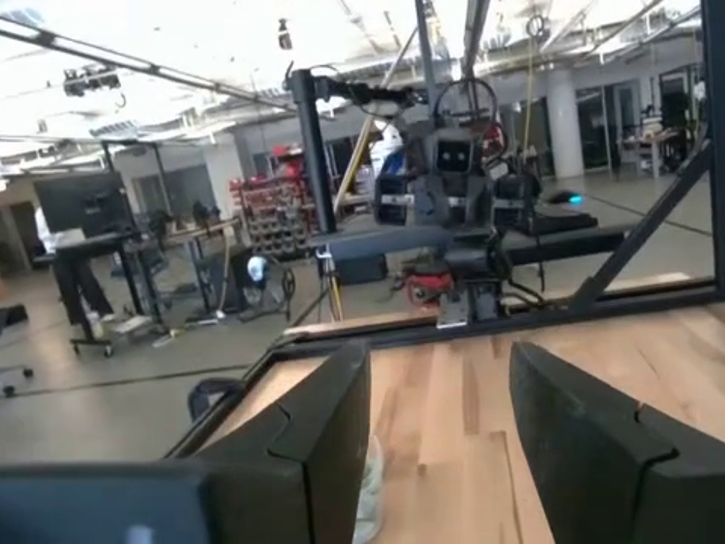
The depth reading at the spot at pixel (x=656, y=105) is 4.20 m.
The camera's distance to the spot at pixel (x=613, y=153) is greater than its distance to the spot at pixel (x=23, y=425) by 1.65 m.
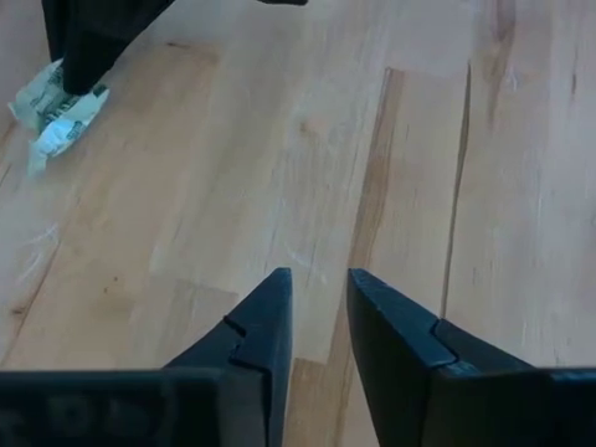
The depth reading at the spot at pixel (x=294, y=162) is 0.20 m.
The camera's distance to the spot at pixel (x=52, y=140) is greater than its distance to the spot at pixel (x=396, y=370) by 0.11 m.
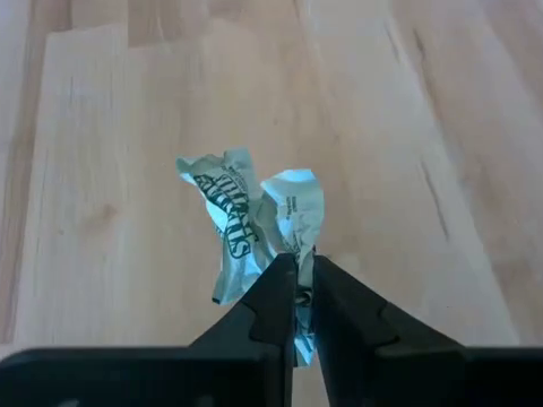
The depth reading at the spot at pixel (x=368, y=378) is 0.06 m.
